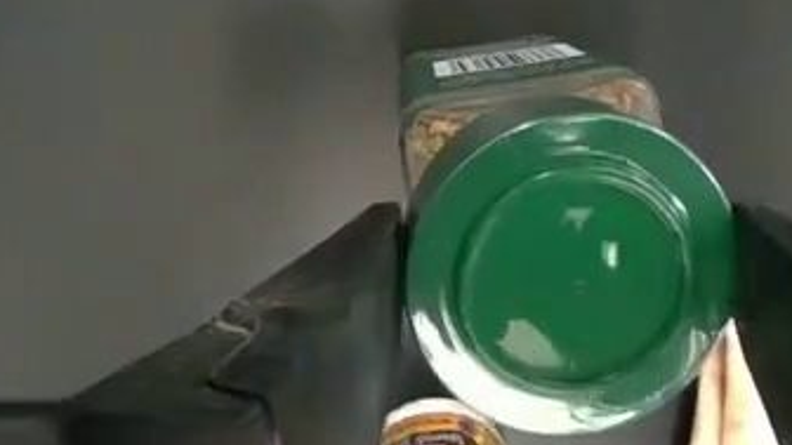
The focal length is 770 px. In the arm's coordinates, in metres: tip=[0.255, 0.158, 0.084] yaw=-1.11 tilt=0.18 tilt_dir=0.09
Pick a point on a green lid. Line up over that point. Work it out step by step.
Green lid: at (573, 222)
Spot straight below the gripper: (583, 245)
Error right in the image ≈ -0.004 m
Error up in the image ≈ 0.008 m
Image right, in the arm's axes = (cos(yaw), sin(yaw)) = (cos(-1.11), sin(-1.11)) = (0.445, -0.896)
Image up, in the arm's axes = (-sin(yaw), cos(yaw)) = (0.896, 0.445)
Move = error right · image right + error up · image up = -0.004 · (0.445, -0.896) + 0.008 · (0.896, 0.445) = (0.005, 0.007) m
Goal = tip + move = (0.255, 0.158) + (0.005, 0.007) = (0.260, 0.165) m
Length of the move = √(0.005² + 0.007²) = 0.009 m
Lined up to begin with (within 0.02 m)? 0.009 < 0.02, so yes
